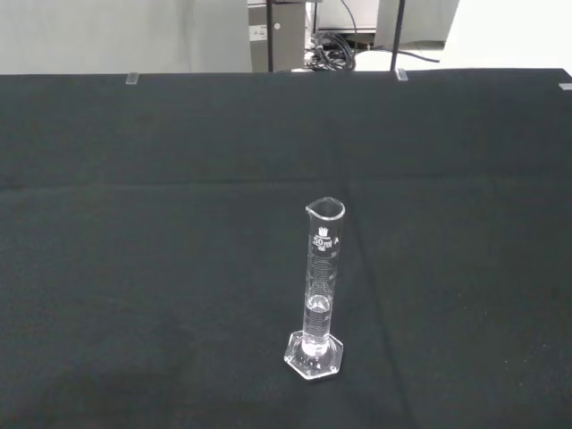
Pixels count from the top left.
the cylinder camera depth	48 centimeters
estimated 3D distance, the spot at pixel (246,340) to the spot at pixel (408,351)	17 centimeters
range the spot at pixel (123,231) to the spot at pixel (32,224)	12 centimeters
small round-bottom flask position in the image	not found
